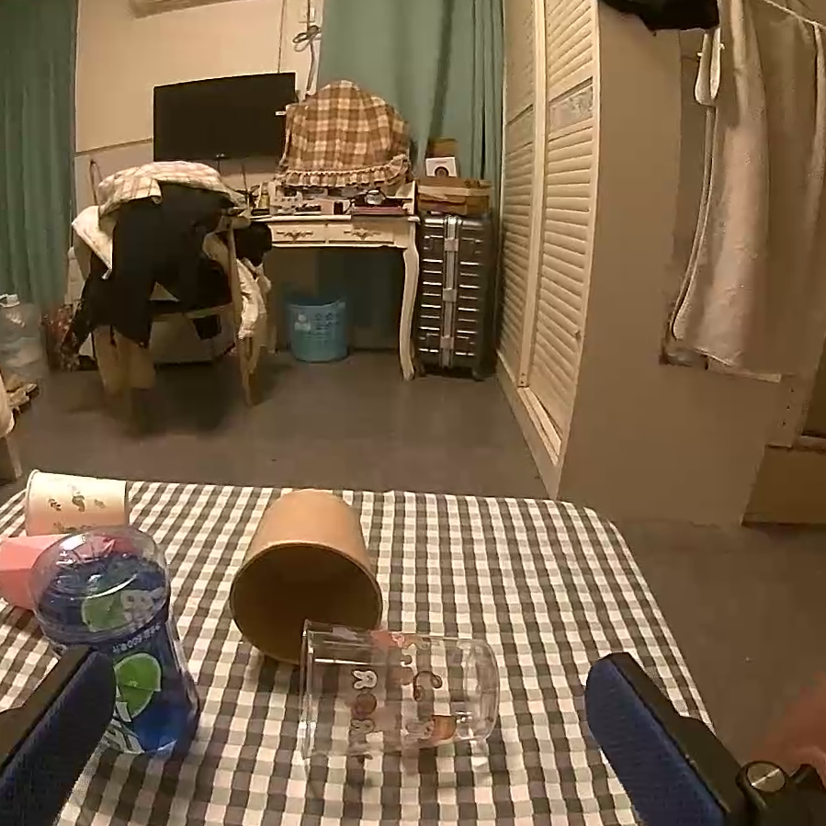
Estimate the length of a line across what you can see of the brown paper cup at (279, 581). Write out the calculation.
True size ≈ 8.7 cm
Edges: (229, 603), (365, 545)
Size in the image = √((365 − 229)² + (603 − 545)²) = 148 px
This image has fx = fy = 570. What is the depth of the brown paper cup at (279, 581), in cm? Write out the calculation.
Distance from the camera = focal length × true size / size in the image = 570 × 8.7 / 148 = 33.5 cm
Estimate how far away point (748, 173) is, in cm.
88.3
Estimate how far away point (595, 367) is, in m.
1.222
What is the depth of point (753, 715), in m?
0.835
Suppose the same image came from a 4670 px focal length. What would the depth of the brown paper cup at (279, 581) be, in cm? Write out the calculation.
Distance from the camera = focal length × true size / size in the image = 4670 × 8.7 / 148 = 274.5 cm
